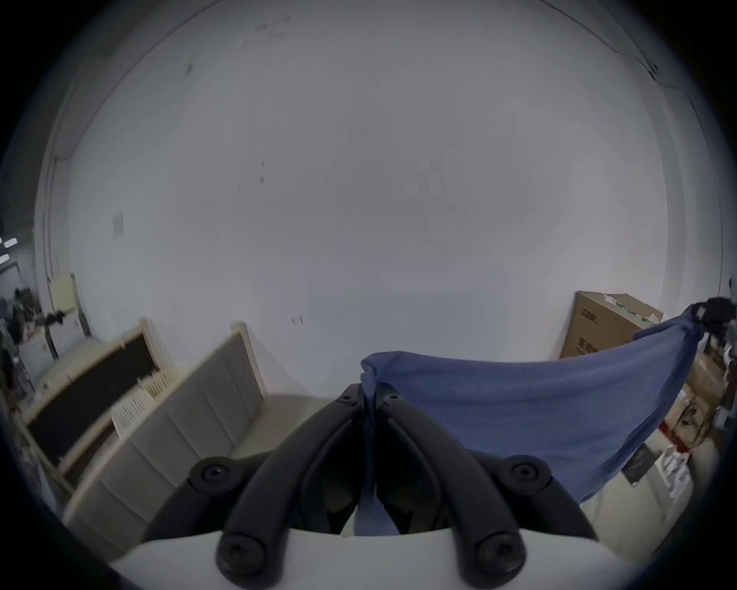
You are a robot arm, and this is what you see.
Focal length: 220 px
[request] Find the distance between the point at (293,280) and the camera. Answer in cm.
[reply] 78.2 centimeters
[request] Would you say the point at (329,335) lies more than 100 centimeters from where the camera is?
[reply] No
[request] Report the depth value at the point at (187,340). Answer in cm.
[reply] 93.0 centimeters
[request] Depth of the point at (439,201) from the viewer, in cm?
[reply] 65.9 centimeters
